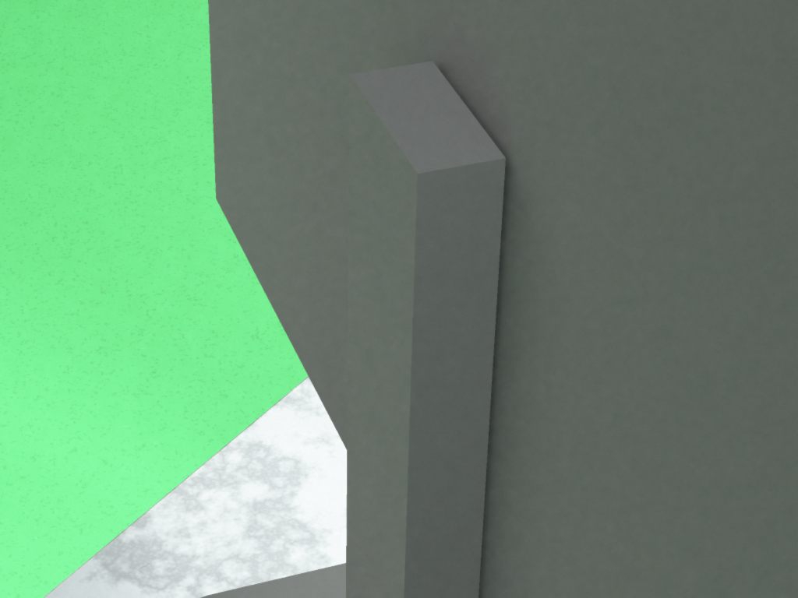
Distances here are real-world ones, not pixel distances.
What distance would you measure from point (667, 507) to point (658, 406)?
0.083 ft

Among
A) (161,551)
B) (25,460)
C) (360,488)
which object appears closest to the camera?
(360,488)

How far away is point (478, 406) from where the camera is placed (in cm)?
57.7

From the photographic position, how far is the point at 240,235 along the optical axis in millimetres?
857

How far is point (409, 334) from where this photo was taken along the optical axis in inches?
21.86

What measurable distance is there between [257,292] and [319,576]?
1.270 m

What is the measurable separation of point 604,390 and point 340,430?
270 mm

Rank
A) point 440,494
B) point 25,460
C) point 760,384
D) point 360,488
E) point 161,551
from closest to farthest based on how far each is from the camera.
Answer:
point 760,384
point 440,494
point 360,488
point 161,551
point 25,460

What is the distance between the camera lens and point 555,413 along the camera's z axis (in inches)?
21.00

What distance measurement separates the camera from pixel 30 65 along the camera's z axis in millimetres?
2413

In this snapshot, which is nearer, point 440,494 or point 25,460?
point 440,494

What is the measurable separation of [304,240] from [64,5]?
6.100 feet

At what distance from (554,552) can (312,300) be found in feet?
0.751

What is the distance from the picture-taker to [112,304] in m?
2.021

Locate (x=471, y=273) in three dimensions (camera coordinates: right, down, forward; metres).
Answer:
(0.020, -0.007, 0.548)

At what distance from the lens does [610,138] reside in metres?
0.465

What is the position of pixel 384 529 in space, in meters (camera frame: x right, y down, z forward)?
(-0.004, 0.072, 0.619)

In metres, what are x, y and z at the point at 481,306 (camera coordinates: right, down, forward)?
(0.023, 0.002, 0.556)

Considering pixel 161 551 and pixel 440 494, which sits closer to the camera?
pixel 440 494

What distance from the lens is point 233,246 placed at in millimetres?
2110

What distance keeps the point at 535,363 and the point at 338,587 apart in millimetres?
264

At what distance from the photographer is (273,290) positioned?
81.6 centimetres

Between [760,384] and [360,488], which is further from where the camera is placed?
[360,488]
